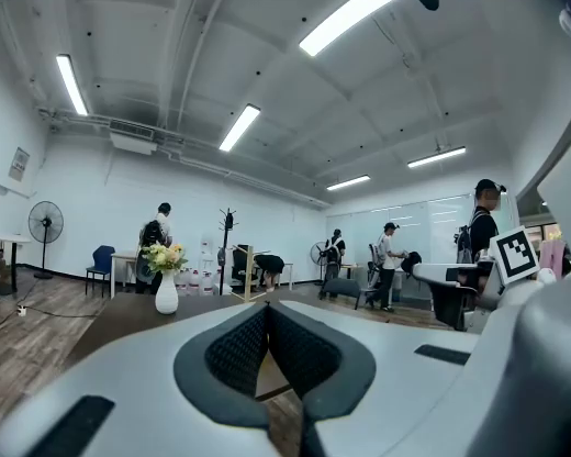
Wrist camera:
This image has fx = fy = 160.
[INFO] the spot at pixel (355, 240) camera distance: 4.77 m
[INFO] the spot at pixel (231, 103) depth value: 2.37 m
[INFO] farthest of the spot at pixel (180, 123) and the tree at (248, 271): The spot at pixel (180, 123)
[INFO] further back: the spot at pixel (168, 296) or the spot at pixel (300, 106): The spot at pixel (300, 106)
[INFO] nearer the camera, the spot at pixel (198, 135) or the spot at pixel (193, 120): The spot at pixel (193, 120)
